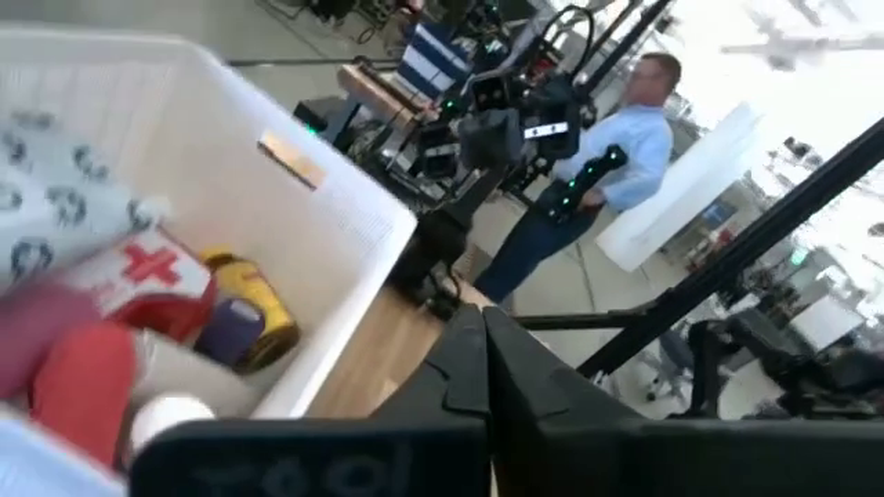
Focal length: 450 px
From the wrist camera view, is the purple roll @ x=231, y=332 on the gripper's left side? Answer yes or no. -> Yes
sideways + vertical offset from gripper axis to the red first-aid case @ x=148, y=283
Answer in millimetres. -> 264 millimetres to the left; 99 millimetres down
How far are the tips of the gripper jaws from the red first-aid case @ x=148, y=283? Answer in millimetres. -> 376 millimetres
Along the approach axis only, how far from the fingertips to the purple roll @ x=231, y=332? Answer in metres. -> 0.239 metres
